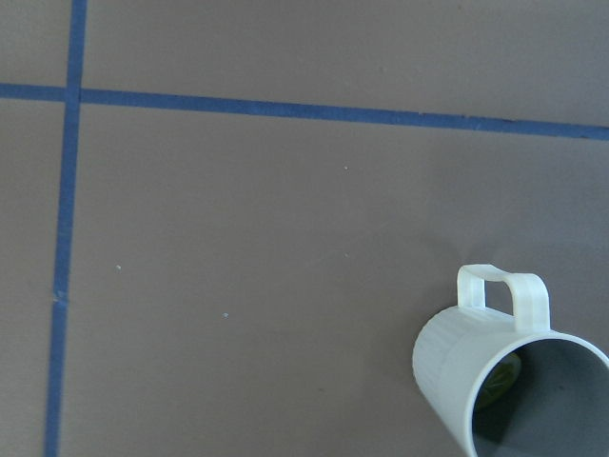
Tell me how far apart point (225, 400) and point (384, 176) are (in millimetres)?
188

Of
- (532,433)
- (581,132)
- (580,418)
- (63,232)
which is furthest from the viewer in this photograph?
(581,132)

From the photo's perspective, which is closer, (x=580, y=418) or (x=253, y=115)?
(x=580, y=418)

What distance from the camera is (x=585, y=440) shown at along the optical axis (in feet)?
0.790

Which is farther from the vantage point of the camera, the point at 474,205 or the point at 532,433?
the point at 474,205

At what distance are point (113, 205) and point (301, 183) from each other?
4.95 inches

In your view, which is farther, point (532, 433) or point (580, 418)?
point (532, 433)

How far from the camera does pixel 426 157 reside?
30.7 centimetres

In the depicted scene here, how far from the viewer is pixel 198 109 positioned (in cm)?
29.7

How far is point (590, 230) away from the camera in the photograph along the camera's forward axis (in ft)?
1.032

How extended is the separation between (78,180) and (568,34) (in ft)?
1.161

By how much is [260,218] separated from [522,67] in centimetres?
21.3

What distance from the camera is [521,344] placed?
0.711ft

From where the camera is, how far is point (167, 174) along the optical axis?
297 millimetres

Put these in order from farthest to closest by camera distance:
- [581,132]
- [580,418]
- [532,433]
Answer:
[581,132]
[532,433]
[580,418]

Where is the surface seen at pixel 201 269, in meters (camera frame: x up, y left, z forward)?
(-0.026, 0.070, 0.299)

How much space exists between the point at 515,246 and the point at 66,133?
315 mm

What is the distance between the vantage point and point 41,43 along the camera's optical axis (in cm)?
29.1

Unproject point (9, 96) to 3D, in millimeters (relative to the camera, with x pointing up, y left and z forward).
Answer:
(88, 194, 289)

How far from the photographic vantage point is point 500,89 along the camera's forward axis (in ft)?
1.017

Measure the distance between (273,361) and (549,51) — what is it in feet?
0.952

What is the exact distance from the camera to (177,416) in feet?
0.980

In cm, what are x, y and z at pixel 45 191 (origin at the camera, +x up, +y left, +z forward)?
(2.6, 17.1, 29.2)
